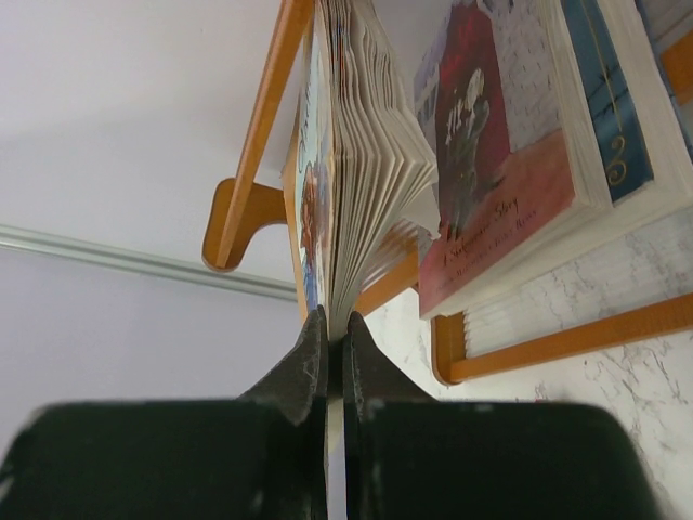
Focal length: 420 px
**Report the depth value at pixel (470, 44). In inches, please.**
9.4 inches.

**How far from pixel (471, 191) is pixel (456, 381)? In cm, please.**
31.0 centimetres.

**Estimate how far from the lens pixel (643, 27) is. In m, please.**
0.168 metres.

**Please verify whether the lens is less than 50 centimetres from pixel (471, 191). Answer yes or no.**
Yes.

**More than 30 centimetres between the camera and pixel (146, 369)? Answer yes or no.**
Yes.

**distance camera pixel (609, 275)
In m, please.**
0.337 metres.

